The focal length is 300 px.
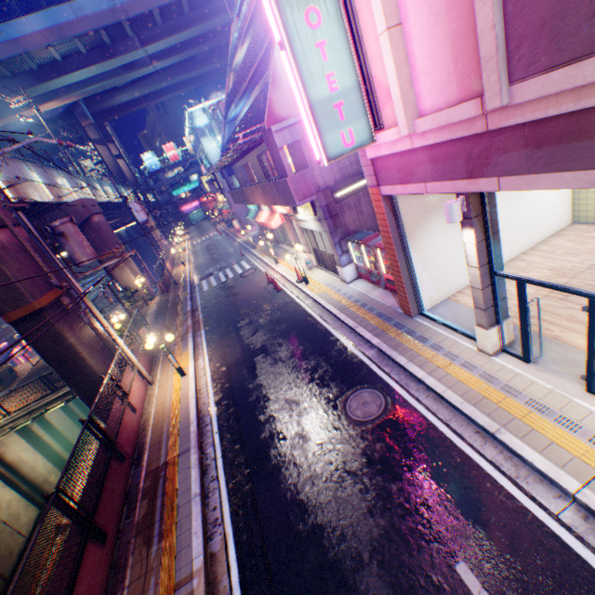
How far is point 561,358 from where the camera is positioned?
6.76 metres

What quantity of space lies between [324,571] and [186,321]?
1535 cm

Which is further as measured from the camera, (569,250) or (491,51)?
(569,250)

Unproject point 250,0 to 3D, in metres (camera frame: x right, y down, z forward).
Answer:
(-2.61, -16.52, 16.55)

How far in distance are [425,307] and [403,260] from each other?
80.0 inches

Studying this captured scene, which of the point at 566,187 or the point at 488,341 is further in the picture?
the point at 488,341

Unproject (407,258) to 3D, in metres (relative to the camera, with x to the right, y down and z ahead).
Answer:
(3.42, -1.20, 9.23)

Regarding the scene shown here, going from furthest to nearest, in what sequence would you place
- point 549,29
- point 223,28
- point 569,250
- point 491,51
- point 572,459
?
point 223,28
point 569,250
point 572,459
point 491,51
point 549,29

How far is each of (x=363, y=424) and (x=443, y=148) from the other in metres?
6.45

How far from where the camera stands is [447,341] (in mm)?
8539

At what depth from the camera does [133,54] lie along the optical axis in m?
35.3

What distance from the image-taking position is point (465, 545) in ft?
15.9

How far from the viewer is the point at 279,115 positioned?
11.2 metres

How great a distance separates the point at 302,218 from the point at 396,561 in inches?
524

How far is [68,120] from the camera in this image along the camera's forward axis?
45.6 metres

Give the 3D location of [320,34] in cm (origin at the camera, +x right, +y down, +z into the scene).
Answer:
(45, -518, 587)

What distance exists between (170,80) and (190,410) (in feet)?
197

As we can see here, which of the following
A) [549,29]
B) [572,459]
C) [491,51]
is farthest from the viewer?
[572,459]

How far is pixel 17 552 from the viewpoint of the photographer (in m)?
15.1

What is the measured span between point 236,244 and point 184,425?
27.3m

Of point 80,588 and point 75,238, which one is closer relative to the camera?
point 80,588

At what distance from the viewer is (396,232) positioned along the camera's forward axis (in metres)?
8.88

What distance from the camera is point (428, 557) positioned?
16.0 ft
